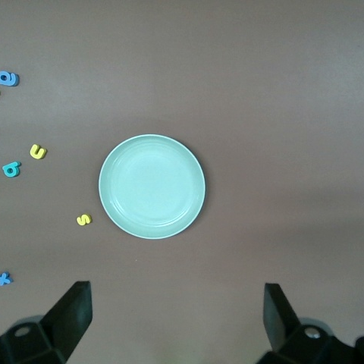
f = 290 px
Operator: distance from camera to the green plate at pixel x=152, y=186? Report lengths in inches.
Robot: Around 22.3 in.
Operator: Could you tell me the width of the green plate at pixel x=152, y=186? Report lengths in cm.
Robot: Just about 19.9 cm.
